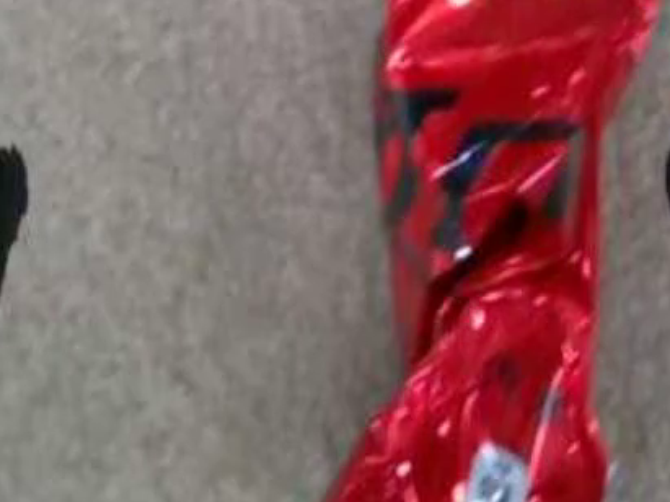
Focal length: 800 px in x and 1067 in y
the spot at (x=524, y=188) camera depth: 13 cm
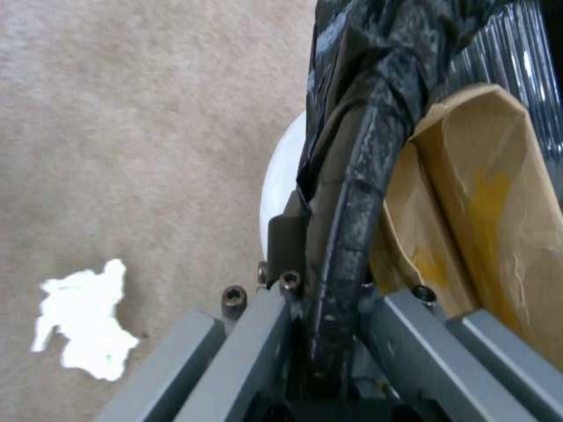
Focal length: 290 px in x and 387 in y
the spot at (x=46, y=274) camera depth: 32 cm
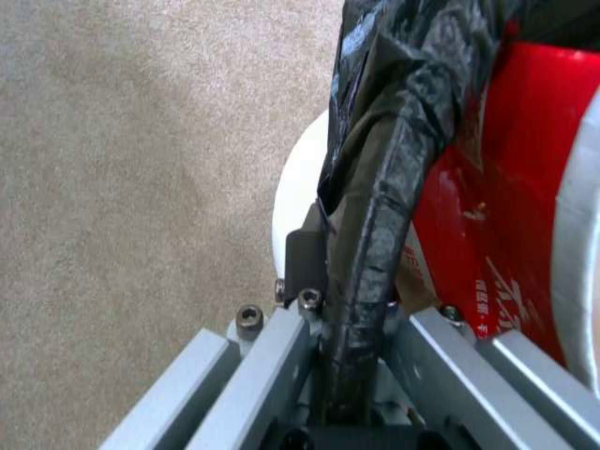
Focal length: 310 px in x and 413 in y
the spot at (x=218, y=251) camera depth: 44 cm
